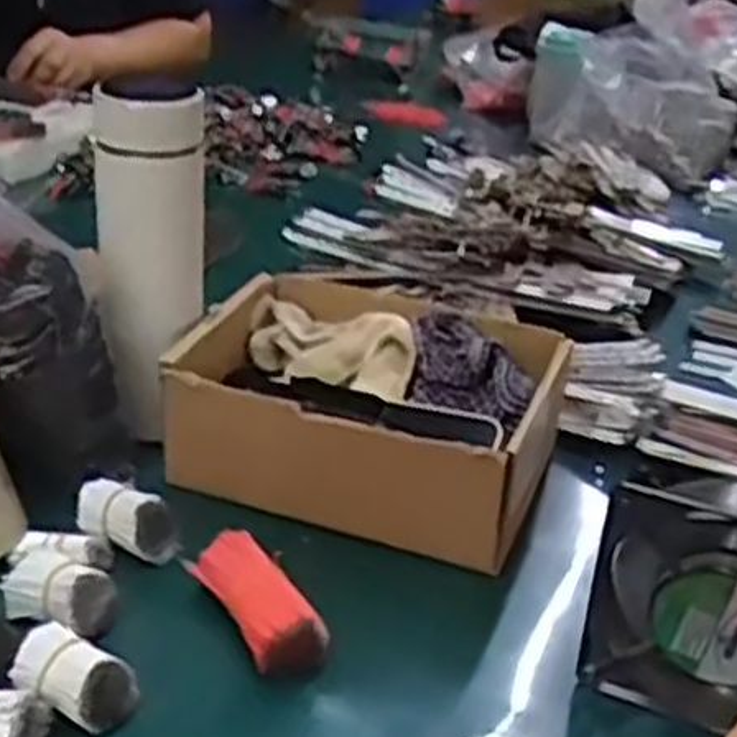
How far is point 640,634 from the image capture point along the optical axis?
1.825ft

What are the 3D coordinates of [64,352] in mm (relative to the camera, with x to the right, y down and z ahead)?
(-172, -9, 643)

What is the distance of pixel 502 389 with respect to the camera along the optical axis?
72.3 centimetres

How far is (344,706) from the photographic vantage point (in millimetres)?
544

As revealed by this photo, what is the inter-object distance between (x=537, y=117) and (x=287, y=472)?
1117 millimetres

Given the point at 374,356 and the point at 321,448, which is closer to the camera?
the point at 321,448

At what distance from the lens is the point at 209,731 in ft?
1.702

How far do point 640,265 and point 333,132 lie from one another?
1.862 feet

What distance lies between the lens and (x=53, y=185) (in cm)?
120.0

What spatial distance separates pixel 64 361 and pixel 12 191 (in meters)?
0.597

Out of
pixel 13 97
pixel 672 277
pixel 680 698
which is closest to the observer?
pixel 680 698

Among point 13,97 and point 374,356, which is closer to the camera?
point 374,356

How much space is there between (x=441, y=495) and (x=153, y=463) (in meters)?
0.196

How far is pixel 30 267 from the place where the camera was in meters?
0.617

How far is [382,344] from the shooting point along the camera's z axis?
0.747 m

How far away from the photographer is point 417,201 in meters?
1.101

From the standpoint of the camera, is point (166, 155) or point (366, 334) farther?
point (366, 334)

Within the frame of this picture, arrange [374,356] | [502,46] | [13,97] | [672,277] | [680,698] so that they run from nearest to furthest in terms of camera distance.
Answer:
[680,698]
[374,356]
[672,277]
[13,97]
[502,46]

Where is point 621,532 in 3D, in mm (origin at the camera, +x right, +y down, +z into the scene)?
(119, 77, 543)

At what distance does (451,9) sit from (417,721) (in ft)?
7.458

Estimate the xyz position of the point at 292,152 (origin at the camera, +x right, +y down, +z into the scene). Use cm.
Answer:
(-9.6, -27.0, 143.3)

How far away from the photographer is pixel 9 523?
0.619 m

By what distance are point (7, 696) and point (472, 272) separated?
0.564 metres
